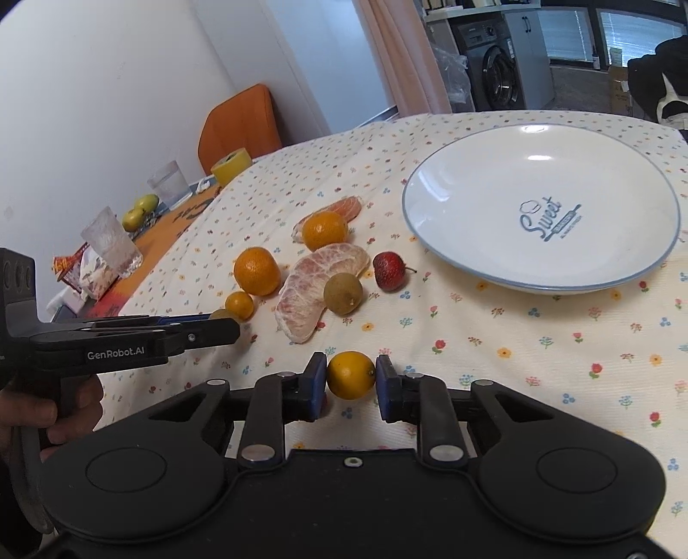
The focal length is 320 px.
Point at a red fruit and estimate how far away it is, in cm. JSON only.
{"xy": [390, 268], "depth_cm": 20.7}
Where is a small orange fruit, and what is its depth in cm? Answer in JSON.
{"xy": [256, 270], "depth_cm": 24.9}
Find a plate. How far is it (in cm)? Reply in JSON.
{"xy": [536, 208], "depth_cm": 21.1}
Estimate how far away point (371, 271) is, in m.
0.240
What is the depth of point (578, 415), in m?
0.113
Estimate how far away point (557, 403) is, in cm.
12.2
